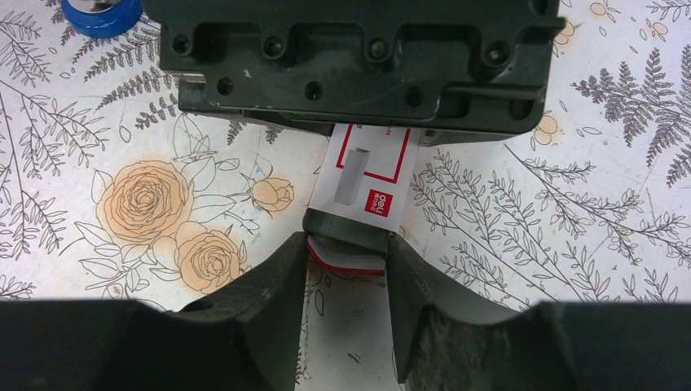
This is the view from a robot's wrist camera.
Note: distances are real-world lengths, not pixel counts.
Q: need distance pixel (571, 327) to pixel (238, 274)
A: Straight line: 13.7 cm.
Q: is pixel (571, 327) further away than 2 cm from cam
Write 1 for yes and 0 for no.
A: 1
Q: the depth at pixel (674, 226)?
A: I'd estimate 15.9 cm.
Q: Is it pixel (505, 242) or pixel (394, 115) that's farther from the camera?
A: Pixel (505, 242) sits farther back.
